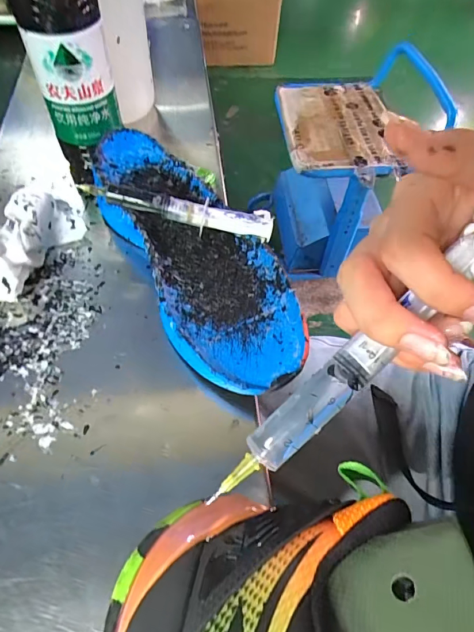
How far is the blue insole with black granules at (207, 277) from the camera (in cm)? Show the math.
Endpoints: (122, 129), (264, 393)
True size ≈ 24.1 cm
Size in pixels = √((264 - 122)² + (393 - 129)²) = 300 px
Focal length ≈ 400 px
Distance from the camera = focal length · true size / size in pixels = 400 · 24.1 / 300 = 32.1 cm
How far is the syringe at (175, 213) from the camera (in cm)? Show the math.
Endpoints: (78, 189), (274, 219)
True size ≈ 15.6 cm
Size in pixels = √((274 - 78)² + (219 - 189)²) = 198 px
Distance from the camera = focal length · true size / size in pixels = 400 · 15.6 / 198 = 31.5 cm
